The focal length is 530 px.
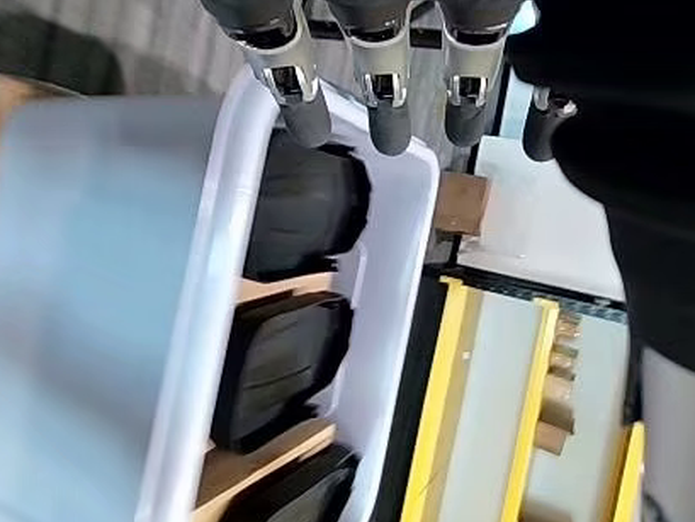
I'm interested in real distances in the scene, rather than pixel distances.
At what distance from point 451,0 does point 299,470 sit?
514 millimetres

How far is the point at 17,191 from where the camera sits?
1.564 ft

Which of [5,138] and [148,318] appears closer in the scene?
[148,318]

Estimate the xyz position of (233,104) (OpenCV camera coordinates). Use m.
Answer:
(-0.065, -0.090, 0.319)

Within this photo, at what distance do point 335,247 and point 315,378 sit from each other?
0.478ft

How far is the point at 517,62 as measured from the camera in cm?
7.3

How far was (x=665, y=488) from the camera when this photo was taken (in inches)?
3.13

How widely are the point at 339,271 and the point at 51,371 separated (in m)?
0.304

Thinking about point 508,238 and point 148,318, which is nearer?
point 148,318

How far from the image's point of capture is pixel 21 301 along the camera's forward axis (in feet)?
1.550

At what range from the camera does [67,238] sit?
44.7 cm

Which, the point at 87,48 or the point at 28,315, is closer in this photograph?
the point at 28,315

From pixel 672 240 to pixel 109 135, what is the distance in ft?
1.424

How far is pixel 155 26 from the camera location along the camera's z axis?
2.377ft

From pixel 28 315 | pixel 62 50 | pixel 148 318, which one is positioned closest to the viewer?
pixel 148 318

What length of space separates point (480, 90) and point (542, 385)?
1513 mm

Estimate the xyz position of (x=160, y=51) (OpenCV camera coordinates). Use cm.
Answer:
(-24.2, -27.4, 73.7)

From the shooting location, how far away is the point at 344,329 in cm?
61.6

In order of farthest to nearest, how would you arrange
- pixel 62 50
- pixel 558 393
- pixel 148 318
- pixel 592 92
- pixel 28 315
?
pixel 558 393 > pixel 62 50 > pixel 28 315 > pixel 148 318 > pixel 592 92

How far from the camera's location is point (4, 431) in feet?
1.572

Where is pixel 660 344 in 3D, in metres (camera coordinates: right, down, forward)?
(0.043, 0.012, 0.069)

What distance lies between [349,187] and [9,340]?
323 millimetres

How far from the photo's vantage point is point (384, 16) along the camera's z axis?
12.1 cm
